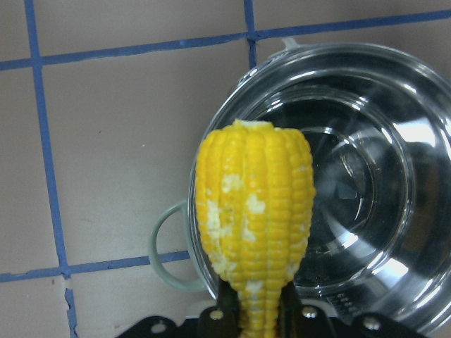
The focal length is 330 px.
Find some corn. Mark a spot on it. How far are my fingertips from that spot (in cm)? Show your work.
Where the fingertips would meet: at (252, 287), depth ≈ 16.0 cm
Corn: at (256, 190), depth ≈ 11.4 cm
Ahead = object depth − fingertip depth = 11.4 − 16.0 = -4.6 cm
Right of the fingertips ≈ -0.2 cm
Down from the fingertips ≈ -5.1 cm
Total distance = √(ahead² + right² + down²) = √((-4.6)² + (-0.2)² + (-5.1)²) = 6.9 cm
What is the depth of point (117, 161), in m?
0.376
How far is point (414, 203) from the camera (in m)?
0.306
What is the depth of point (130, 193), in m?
0.378
